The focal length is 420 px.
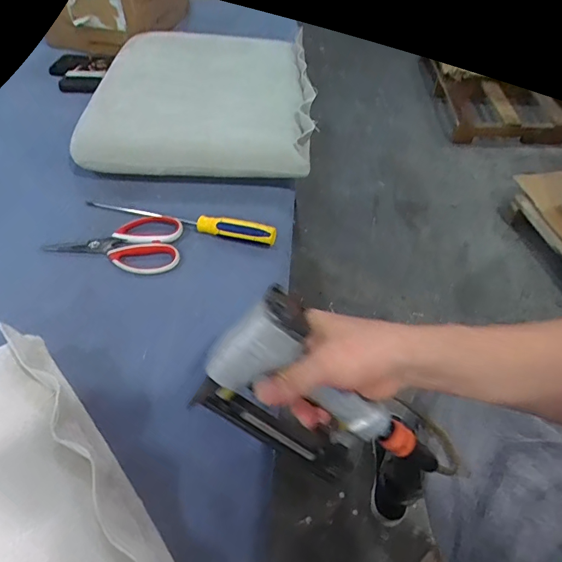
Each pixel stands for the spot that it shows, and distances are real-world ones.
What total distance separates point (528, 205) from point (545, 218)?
0.281ft

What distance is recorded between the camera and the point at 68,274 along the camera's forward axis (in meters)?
0.534

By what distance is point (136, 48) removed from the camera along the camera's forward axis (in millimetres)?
797

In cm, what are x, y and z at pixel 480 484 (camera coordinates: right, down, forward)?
(22.4, 22.9, 46.8)

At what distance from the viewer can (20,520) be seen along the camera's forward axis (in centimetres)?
31.5

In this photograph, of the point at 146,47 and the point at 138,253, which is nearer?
the point at 138,253

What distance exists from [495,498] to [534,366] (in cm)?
19.3

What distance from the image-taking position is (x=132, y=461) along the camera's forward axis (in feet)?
1.294

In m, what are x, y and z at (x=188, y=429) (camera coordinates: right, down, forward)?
(-0.094, 0.151, 0.422)

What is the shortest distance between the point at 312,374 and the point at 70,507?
0.219 meters

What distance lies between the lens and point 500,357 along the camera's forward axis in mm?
332

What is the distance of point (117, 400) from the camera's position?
1.430 feet

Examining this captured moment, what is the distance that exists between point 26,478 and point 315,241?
43.42 inches

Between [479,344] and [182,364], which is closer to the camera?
[479,344]

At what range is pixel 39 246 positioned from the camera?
22.52 inches

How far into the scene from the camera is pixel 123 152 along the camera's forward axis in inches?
25.88

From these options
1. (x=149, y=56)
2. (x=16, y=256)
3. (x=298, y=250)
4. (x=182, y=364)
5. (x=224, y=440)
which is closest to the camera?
(x=224, y=440)

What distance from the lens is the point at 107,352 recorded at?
0.469 meters

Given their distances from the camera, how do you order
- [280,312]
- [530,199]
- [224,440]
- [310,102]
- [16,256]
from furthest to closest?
[530,199] > [310,102] > [16,256] > [224,440] > [280,312]

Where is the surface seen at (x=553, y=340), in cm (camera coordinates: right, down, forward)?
(21.8, 4.7, 33.3)

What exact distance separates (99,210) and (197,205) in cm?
14.3

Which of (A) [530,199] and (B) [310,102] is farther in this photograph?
(A) [530,199]

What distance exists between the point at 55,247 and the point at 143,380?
9.86 inches
